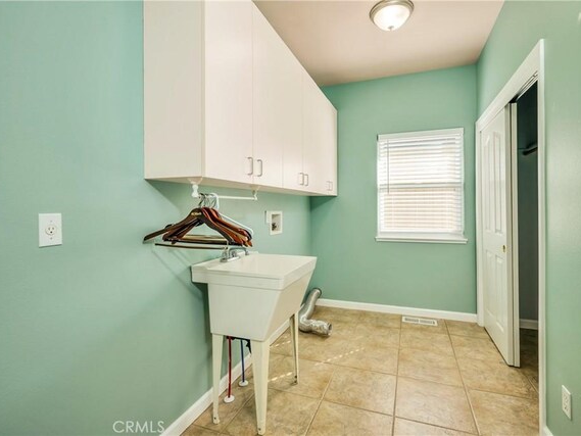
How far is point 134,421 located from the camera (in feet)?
4.40

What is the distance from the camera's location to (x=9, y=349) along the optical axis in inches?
36.9

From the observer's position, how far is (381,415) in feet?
5.50

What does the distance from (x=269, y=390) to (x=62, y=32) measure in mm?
2146

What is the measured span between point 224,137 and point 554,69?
164 centimetres

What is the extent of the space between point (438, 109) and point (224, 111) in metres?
2.63

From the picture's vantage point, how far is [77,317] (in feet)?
3.67

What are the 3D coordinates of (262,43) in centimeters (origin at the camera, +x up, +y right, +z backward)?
(106, -16, -174)

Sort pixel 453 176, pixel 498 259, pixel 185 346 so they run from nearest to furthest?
pixel 185 346 → pixel 498 259 → pixel 453 176

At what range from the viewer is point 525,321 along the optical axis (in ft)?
9.48

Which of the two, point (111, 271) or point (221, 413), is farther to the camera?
point (221, 413)

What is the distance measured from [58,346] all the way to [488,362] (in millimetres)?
2723

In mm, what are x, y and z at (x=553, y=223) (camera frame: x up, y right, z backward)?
(-25, 1302, -1367)

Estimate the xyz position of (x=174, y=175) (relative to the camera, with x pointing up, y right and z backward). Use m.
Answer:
(0.19, -0.52, -1.31)

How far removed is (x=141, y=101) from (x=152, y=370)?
4.25ft

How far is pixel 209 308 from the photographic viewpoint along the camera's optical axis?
5.40ft

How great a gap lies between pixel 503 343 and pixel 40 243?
9.80ft

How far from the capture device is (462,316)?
9.83 ft

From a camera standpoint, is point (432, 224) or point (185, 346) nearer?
point (185, 346)

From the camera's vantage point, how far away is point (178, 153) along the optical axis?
1.29 m

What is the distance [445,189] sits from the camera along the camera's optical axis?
3.04 m

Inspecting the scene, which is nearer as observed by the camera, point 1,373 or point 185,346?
point 1,373

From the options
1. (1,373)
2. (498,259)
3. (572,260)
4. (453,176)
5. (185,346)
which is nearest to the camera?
(1,373)
